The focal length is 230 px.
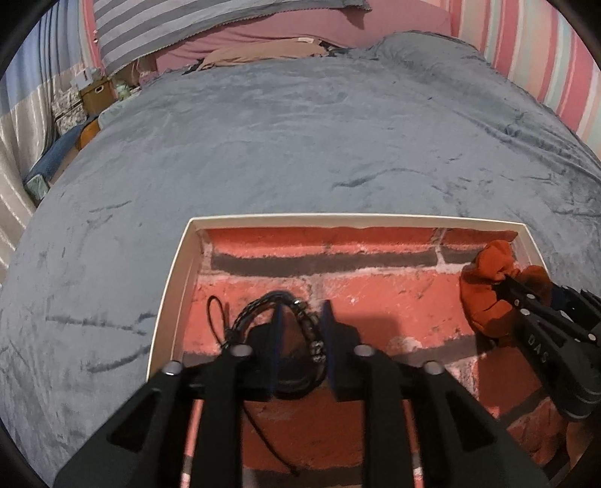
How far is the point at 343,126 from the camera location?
32.0cm

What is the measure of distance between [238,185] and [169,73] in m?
1.286

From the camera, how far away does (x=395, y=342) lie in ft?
0.455

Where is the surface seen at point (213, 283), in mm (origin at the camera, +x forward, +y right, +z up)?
(168, -67, -29)

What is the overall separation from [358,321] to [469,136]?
1.506 ft

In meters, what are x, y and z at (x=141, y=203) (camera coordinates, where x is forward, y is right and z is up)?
(0.233, -0.198, 0.053)

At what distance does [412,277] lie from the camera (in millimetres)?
168

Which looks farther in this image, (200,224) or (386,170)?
(386,170)

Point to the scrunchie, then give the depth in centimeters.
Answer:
[488,285], 13.1 centimeters

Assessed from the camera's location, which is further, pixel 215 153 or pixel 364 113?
pixel 364 113

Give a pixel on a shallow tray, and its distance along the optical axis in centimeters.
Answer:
(176, 270), 14.2 centimeters

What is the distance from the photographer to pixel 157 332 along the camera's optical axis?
0.113 m

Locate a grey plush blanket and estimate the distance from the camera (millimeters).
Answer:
(300, 142), 289 millimeters

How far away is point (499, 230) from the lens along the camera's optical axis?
166 millimetres

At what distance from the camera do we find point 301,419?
0.366ft

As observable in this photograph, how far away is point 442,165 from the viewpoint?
10.49 inches

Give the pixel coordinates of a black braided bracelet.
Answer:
(259, 306)

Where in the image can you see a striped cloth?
(225, 18)

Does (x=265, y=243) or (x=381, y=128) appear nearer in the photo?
(x=265, y=243)

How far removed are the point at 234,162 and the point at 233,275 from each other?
0.530 feet

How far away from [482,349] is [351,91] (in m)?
0.553

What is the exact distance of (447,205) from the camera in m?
0.218
